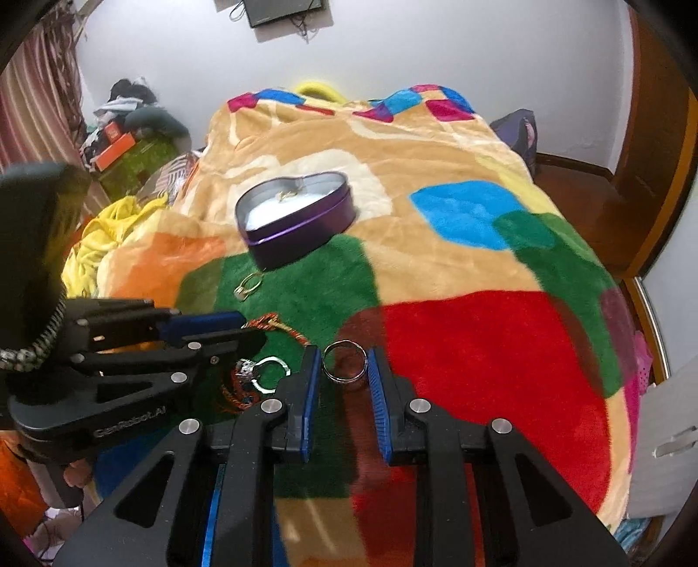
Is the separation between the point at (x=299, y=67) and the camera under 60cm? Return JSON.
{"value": false}
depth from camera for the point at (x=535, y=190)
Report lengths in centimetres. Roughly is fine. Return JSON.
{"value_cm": 22}
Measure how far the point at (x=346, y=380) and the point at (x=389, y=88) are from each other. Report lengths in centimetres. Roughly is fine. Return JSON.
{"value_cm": 150}
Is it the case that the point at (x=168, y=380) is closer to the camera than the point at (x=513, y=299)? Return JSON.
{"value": true}
